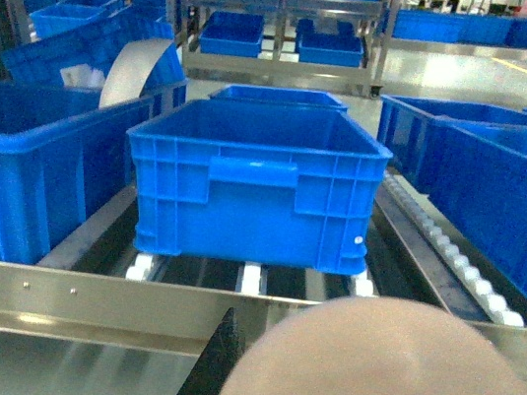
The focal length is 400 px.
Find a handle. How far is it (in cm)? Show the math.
Pixel: (228, 169)
Edges: (210, 168), (297, 176)
Apparent size = √((297 − 210)² + (176 − 168)²) = 87 px
True size ≈ 10.3 cm
Distance from the camera = focal length × true size / apparent size = 400 × 10.3 / 87 = 47.4 cm
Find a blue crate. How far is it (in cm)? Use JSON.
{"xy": [16, 164], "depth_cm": 41.7}
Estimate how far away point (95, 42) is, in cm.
87.7
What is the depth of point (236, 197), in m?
0.498
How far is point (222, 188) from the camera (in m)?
0.494
